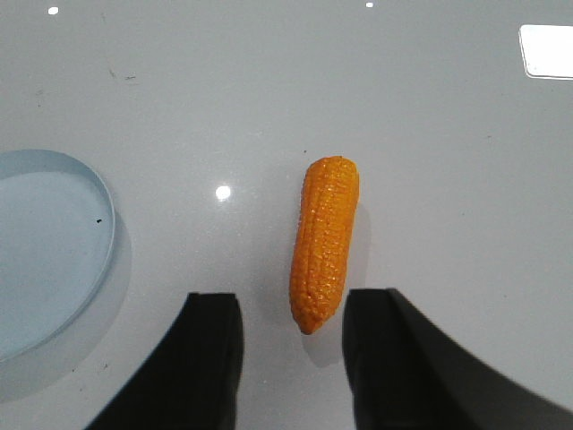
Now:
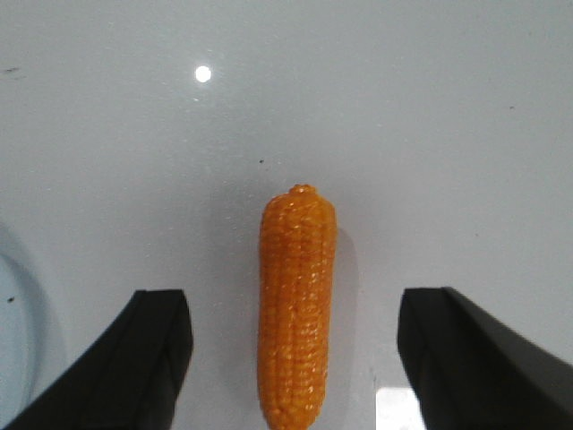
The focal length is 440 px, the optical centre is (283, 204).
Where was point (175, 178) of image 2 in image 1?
[240, 155]
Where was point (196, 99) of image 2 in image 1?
[263, 109]
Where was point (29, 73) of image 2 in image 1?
[147, 81]
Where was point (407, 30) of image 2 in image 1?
[415, 86]
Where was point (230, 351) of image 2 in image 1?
[265, 275]
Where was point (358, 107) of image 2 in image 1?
[378, 126]
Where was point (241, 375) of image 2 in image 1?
[272, 293]
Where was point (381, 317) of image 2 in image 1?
[387, 262]
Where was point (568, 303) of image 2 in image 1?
[530, 266]
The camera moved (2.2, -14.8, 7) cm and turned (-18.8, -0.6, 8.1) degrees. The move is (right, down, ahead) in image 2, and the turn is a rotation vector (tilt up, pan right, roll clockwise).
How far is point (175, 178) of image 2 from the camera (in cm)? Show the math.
In image 1: (240, 155)
Lens distortion: small
Without the rotation = (240, 155) rotated by (18.8, 0.6, -8.1) degrees = (223, 5)
Disparity in y = 5 - 178 = -173 px
Pixels from centre = 5 - 204 = -199 px
Depth = (focal length × move down - pixels from centre × move ahead) / disparity = (440 × (-14.8) - (-199) × 7) / (-173) = (-6512 - (-1393)) / (-173) = -5119 / (-173) = 29.6 cm
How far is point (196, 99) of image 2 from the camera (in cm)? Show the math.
In image 1: (263, 109)
Lens distortion: small
Without the rotation = (263, 109) rotated by (18.8, 0.6, -8.1) degrees = (239, -55)
Disparity in y = -55 - 99 = -154 px
Pixels from centre = -55 - 204 = -259 px
Depth = (focal length × move down - pixels from centre × move ahead) / disparity = (440 × (-14.8) - (-259) × 7) / (-154) = (-6512 - (-1813)) / (-154) = -4699 / (-154) = 30.5 cm
